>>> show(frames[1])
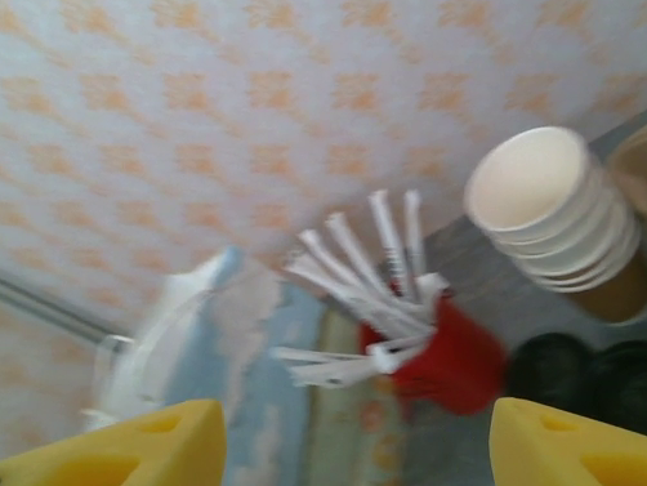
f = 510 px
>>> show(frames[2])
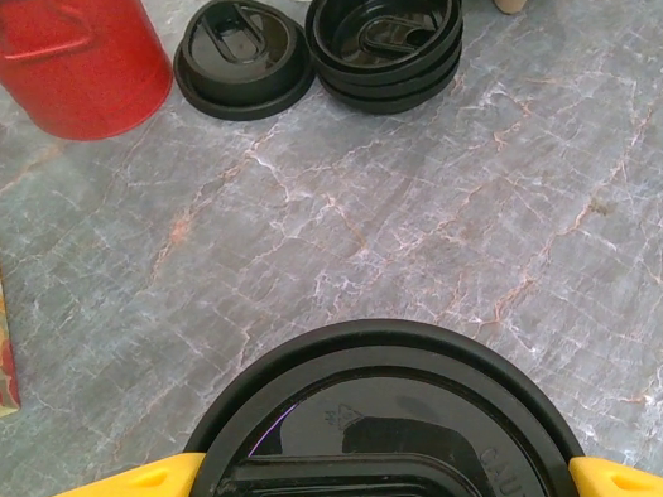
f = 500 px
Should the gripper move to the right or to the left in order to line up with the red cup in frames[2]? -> left
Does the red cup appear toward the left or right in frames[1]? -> right
